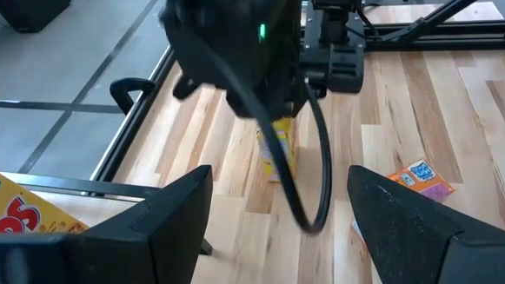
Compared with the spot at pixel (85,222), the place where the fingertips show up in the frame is higher.
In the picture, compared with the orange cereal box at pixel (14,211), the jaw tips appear higher.
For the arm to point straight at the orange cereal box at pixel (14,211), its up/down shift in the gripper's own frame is 59 mm down.
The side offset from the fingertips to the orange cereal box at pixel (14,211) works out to 173 mm left.
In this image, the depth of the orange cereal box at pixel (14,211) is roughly 186 mm.
